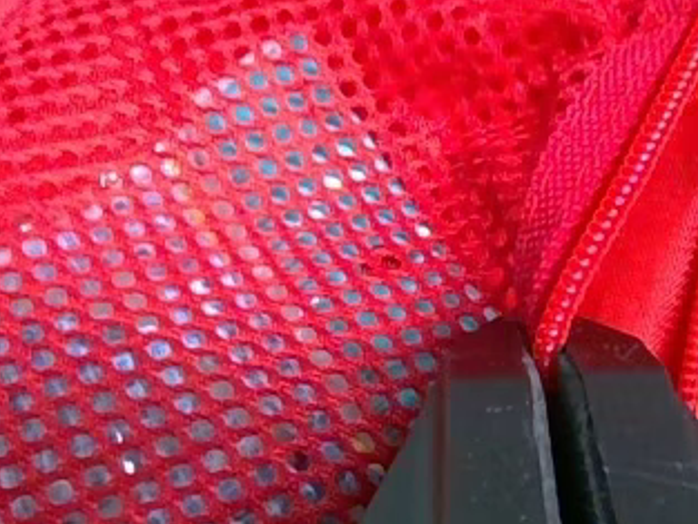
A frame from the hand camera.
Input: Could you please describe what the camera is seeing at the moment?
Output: The view is a close-up of bright red mesh fabric, with something pale and shiny showing through its holes on the left. At the lower right, two dark gripper jaws are closed around a red corded edge of the material. More red fabric, some of it smoother, continues along the right side.
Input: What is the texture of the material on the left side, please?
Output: An open mesh with small round holes.
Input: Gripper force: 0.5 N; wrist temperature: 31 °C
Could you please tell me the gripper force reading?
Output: It is 0.5 N.
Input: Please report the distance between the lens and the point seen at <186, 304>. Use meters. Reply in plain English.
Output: The depth of the point seen at <186, 304> is 0.10 metres.
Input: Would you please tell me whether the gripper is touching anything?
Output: Yes, it is.
